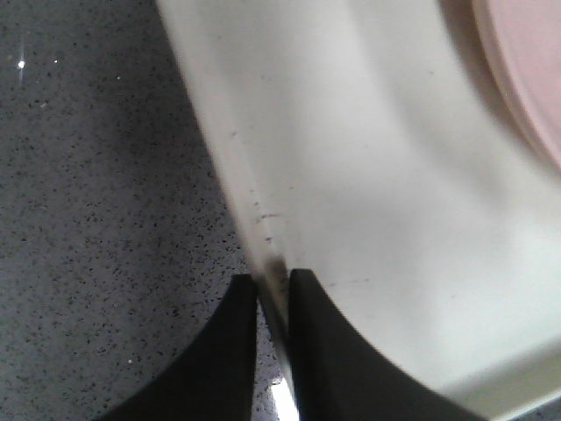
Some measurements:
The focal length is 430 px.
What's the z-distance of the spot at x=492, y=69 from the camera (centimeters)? 13.6 centimeters.
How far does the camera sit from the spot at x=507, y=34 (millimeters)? Approximately 133 millimeters.
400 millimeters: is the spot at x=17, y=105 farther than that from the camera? No
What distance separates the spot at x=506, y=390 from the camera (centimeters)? Estimated at 13.8 centimeters.
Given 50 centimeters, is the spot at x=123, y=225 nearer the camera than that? Yes
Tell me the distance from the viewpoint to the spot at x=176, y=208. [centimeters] Roughly 27.9 centimeters from the viewpoint.
